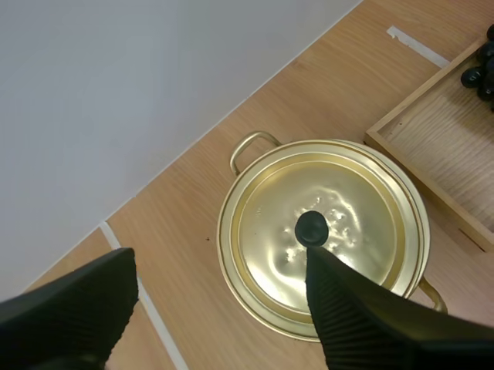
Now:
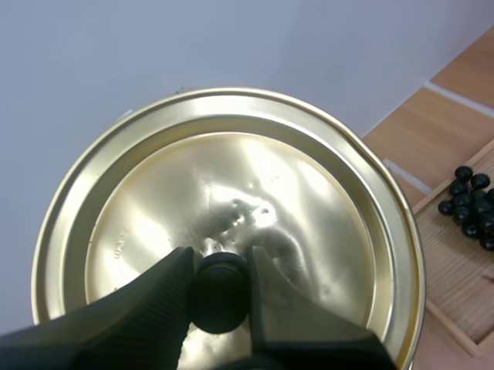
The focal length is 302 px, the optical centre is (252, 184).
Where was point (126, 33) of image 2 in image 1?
out of view
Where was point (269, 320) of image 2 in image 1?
on the gripper
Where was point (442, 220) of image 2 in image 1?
[462, 96]
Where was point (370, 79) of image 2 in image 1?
out of view
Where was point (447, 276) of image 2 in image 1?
[463, 162]
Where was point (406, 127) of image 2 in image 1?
out of view
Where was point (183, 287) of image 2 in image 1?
on the gripper
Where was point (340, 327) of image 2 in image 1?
on the gripper
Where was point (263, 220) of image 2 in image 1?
out of view
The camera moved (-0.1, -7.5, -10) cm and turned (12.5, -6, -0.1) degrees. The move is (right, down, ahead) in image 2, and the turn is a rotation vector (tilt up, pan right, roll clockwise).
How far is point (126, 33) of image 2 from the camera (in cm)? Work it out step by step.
In image 1: out of view, so can't triangulate
Depth by eye ≈ 22.4 cm
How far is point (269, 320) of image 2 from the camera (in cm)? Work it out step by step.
In image 1: it moves with the camera, so can't triangulate
Depth by eye ≈ 6.4 cm
